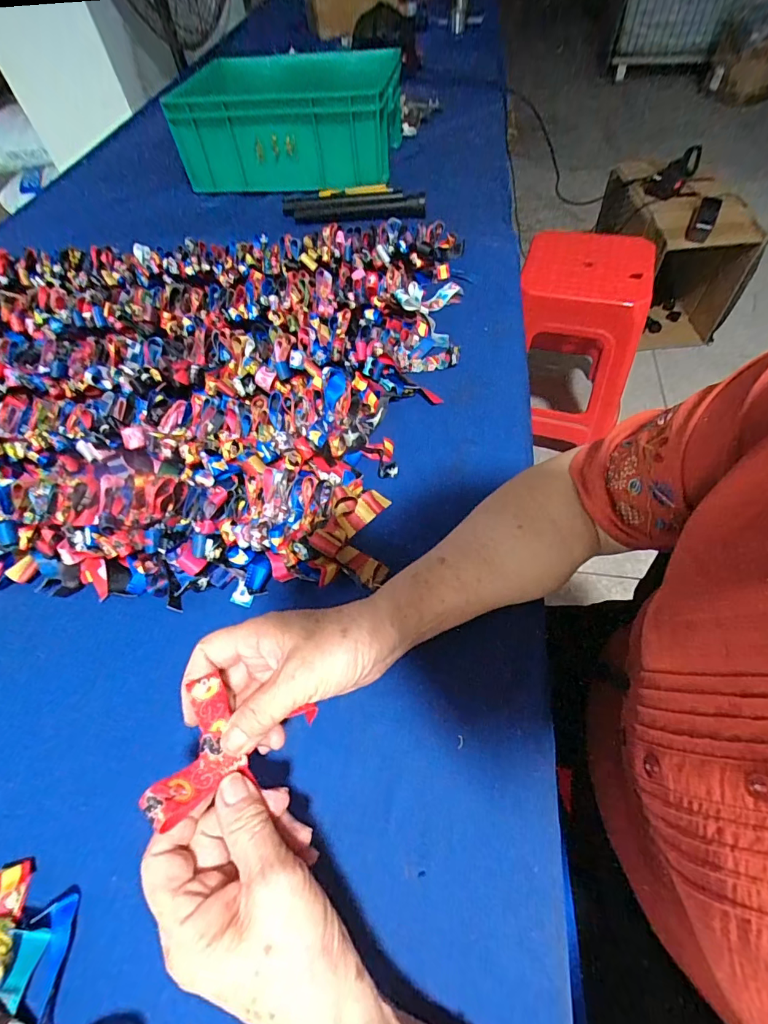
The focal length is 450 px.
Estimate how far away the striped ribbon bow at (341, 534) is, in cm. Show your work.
Edge pixels: (360, 481), (360, 584)
Real size ≈ 9.8 cm
Size in pixels = 584 - 481 = 103 px
Distance from the camera = focal length × real size / size in pixels = 450 × 9.8 / 103 = 42.8 cm
